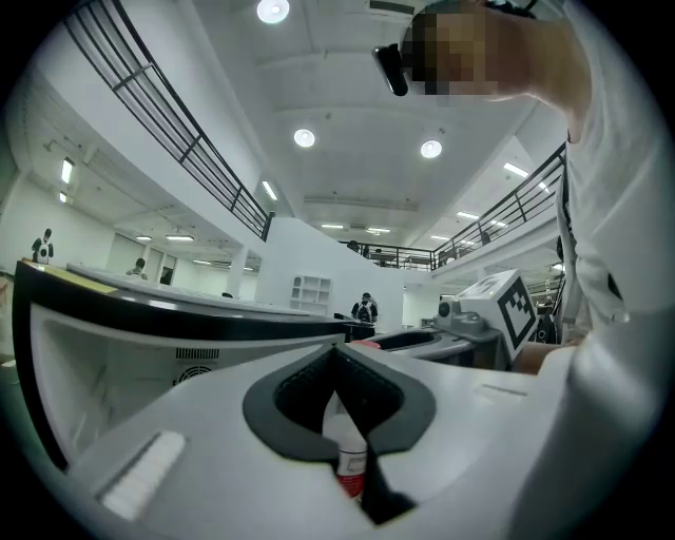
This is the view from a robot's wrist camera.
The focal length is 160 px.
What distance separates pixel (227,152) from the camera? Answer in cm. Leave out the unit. 267.4
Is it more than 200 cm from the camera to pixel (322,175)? Yes.
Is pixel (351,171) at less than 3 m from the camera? No.
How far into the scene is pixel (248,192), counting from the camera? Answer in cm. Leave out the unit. 362.7
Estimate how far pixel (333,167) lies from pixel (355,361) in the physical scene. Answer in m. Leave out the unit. 6.096
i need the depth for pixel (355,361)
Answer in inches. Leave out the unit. 3.4
